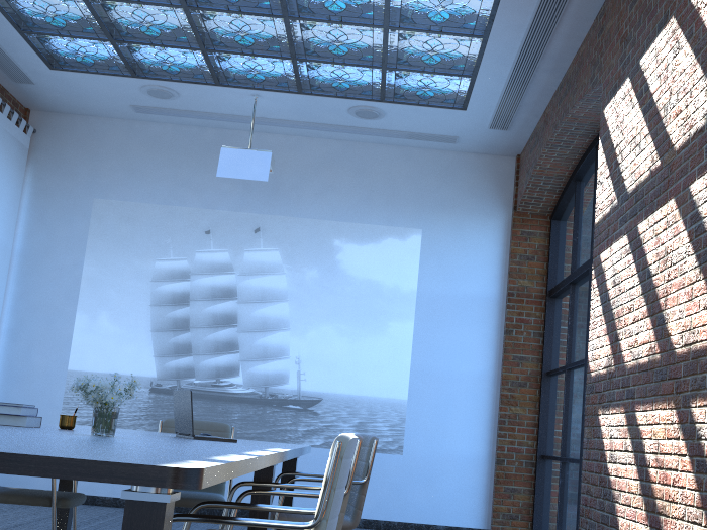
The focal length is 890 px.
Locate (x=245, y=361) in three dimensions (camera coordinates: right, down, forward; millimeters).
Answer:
(-1096, 993, 9218)

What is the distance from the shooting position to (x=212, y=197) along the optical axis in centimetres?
955

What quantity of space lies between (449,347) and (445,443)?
3.21 feet

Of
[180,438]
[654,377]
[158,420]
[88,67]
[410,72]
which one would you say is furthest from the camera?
[158,420]

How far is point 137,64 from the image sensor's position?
26.9 feet

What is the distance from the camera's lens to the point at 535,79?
7.52 m

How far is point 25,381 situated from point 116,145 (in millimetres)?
2603

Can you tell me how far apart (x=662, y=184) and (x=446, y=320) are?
5076 millimetres

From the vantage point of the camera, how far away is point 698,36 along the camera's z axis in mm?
3996

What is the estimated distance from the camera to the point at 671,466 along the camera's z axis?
12.5 ft

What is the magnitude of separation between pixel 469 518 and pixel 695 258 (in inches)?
227

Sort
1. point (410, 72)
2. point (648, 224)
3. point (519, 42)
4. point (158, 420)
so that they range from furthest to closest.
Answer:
point (158, 420)
point (410, 72)
point (519, 42)
point (648, 224)

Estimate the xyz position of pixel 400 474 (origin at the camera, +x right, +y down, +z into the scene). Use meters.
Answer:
(0.48, 2.12, 8.98)

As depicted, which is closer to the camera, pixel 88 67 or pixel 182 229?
pixel 88 67

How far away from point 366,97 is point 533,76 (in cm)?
167

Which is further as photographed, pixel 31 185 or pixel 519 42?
pixel 31 185

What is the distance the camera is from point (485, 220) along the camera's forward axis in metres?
9.46

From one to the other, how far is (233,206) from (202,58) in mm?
2012

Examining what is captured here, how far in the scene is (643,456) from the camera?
4.19 metres

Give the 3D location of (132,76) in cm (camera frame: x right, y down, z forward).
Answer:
(-204, -175, 848)

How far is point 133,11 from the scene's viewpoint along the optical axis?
7.14 metres

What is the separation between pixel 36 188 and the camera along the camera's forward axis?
9.59 m

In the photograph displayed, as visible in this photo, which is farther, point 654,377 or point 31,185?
point 31,185
